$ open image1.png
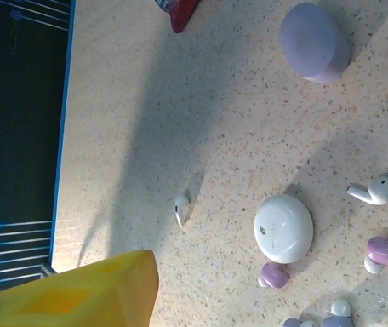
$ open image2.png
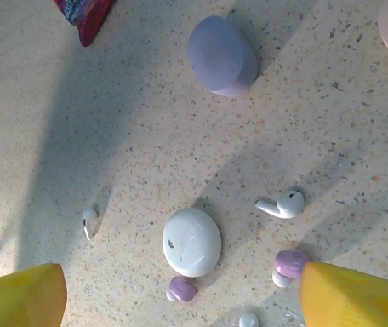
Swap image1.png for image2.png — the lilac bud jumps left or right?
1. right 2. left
2
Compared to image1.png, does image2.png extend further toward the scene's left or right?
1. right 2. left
1
